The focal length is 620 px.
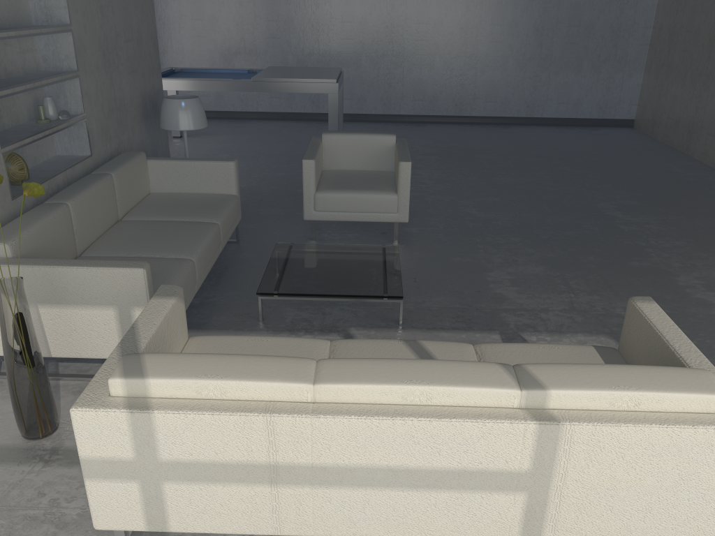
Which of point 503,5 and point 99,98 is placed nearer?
point 99,98

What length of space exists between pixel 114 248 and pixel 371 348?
1.67 m

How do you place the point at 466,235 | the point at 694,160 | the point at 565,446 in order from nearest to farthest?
1. the point at 565,446
2. the point at 466,235
3. the point at 694,160

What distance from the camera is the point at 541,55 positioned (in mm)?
8351

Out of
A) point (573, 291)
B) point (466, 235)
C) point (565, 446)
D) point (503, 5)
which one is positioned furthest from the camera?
point (503, 5)

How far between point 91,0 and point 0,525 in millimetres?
3093

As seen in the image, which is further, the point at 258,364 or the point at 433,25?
the point at 433,25

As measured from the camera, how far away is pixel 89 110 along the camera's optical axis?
150 inches

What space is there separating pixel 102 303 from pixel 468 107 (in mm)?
7019

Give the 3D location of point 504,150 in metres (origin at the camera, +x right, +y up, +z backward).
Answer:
(1.72, 1.38, -7.25)

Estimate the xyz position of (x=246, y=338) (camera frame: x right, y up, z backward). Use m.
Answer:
(-0.44, -0.28, -2.44)

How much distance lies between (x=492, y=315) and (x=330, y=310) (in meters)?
0.91

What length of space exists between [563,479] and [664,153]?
655 centimetres

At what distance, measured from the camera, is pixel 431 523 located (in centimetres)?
179

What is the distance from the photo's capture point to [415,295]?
12.1 ft

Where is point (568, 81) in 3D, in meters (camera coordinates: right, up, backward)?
(2.88, 2.56, -8.48)

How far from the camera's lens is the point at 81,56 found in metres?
3.69

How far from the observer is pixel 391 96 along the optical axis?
8.62 metres

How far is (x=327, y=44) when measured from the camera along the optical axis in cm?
836

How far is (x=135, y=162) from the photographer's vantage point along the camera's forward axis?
395 cm

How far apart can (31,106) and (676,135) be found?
6.96 m

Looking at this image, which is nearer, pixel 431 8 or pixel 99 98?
pixel 99 98

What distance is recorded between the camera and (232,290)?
3.70 metres
